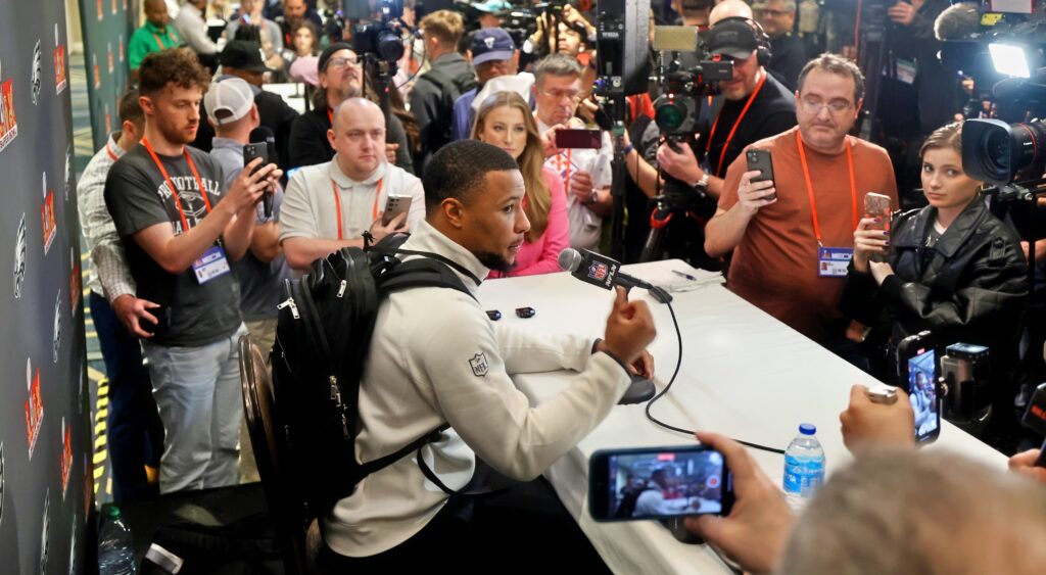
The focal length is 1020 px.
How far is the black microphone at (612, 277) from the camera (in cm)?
256.2
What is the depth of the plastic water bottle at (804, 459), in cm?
198.0
